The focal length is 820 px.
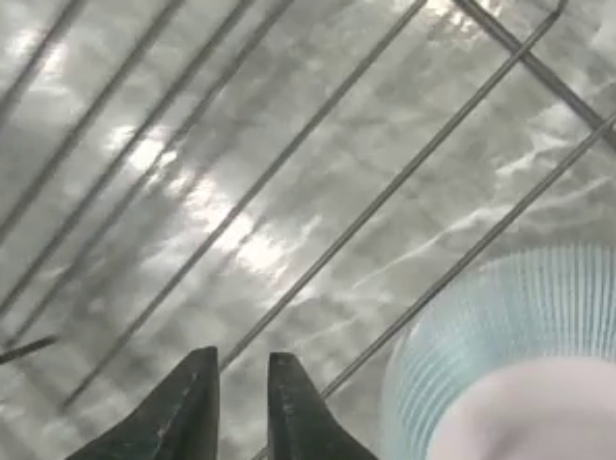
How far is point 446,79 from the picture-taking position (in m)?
0.259

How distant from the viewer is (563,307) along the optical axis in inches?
7.87

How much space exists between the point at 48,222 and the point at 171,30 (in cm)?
8.7

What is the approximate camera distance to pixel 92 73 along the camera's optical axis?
0.292 m

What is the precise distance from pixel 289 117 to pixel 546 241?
0.092m

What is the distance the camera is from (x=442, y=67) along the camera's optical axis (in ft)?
0.848

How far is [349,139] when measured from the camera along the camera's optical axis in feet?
0.884

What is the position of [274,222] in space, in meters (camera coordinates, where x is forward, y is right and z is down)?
(0.280, -0.012, -0.002)

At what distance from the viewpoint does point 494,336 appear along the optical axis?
20.2cm

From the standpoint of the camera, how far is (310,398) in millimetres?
115

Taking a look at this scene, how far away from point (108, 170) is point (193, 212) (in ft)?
0.119

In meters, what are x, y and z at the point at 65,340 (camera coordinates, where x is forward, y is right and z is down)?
(0.310, -0.094, 0.043)

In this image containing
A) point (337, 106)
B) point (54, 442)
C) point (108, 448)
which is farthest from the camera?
point (54, 442)

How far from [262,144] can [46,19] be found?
0.307 feet

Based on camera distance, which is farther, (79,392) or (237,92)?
(79,392)

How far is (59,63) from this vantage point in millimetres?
295

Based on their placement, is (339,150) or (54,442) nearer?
(339,150)

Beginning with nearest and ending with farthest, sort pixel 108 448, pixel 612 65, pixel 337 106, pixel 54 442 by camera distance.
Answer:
1. pixel 108 448
2. pixel 612 65
3. pixel 337 106
4. pixel 54 442

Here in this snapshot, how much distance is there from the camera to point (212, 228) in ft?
0.941

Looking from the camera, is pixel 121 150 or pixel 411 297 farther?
pixel 121 150

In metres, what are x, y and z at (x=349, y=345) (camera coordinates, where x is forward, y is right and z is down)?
(0.278, 0.014, 0.039)

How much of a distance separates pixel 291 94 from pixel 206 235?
0.058 m

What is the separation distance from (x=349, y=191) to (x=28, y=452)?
171 millimetres
